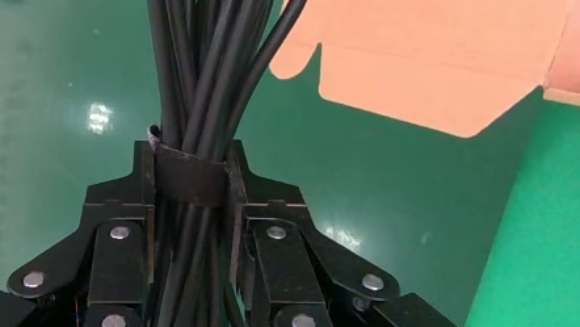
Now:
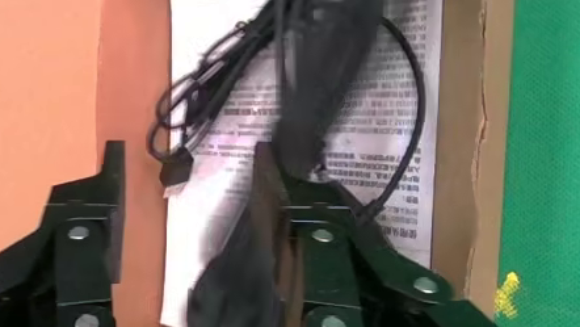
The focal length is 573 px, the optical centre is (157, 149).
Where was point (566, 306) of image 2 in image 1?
out of view
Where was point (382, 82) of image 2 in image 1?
out of view
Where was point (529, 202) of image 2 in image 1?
out of view
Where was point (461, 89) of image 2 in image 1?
out of view
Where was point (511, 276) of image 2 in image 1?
out of view
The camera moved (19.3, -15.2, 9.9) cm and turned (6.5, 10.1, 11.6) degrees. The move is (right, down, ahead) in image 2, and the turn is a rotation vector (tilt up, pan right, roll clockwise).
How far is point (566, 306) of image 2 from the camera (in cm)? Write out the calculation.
Match in image 1: out of view, so can't triangulate
Estimated depth ~ 18.9 cm
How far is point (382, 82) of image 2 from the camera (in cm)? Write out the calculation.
Match in image 1: out of view, so can't triangulate
Estimated depth ~ 23.1 cm
